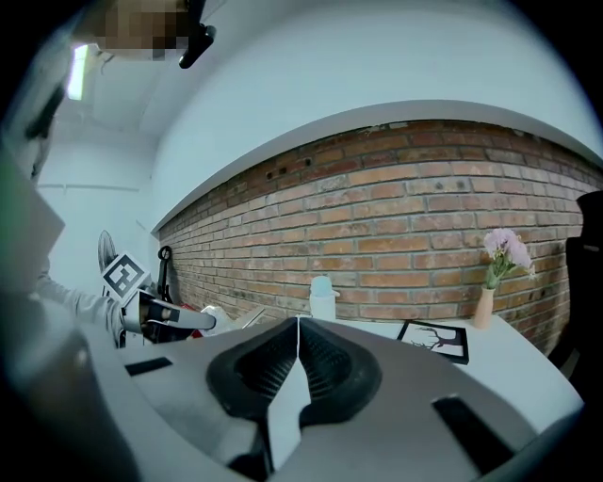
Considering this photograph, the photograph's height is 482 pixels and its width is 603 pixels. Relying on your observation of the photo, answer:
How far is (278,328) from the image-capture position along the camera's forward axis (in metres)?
0.089

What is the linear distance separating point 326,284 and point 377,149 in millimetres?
488

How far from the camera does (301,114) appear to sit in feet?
1.177

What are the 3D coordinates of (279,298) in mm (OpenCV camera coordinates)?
(-102, 251, 614)

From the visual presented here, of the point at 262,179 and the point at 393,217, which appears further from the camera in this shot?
the point at 262,179

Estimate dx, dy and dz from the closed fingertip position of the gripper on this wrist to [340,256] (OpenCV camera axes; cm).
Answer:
(14.2, -0.8, 37.7)

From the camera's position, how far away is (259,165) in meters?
0.634

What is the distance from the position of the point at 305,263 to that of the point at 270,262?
0.173 m

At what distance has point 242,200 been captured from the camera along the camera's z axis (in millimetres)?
697

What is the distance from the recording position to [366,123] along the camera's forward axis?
361mm

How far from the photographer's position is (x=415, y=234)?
0.371 m

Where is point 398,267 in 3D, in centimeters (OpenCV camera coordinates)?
(30.6, 7.7, 39.8)

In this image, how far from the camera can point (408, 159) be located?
1.181 ft

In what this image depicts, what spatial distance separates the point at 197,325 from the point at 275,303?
0.485 meters

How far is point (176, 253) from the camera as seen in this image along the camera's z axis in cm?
124.2

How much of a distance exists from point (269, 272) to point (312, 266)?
8.39 inches

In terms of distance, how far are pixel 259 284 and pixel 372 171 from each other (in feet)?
2.213

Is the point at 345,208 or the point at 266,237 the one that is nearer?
the point at 345,208

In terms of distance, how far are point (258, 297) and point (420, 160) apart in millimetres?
875

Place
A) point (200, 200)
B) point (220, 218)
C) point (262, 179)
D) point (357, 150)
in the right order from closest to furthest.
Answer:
point (357, 150), point (262, 179), point (220, 218), point (200, 200)

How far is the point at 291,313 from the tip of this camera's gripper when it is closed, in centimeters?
54.6

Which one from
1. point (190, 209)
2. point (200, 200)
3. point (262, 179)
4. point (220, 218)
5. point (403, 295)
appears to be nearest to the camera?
point (403, 295)

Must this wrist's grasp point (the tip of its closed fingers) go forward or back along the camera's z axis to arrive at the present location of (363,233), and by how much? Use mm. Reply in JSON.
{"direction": "forward", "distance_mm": 340}

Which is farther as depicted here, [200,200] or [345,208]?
[200,200]

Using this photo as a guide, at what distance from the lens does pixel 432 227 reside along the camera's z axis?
1.126 feet

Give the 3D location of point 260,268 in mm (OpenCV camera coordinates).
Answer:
(-197, 120, 655)

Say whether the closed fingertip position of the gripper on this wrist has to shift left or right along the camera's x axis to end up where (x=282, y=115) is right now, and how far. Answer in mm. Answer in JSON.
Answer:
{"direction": "left", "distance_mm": 61}
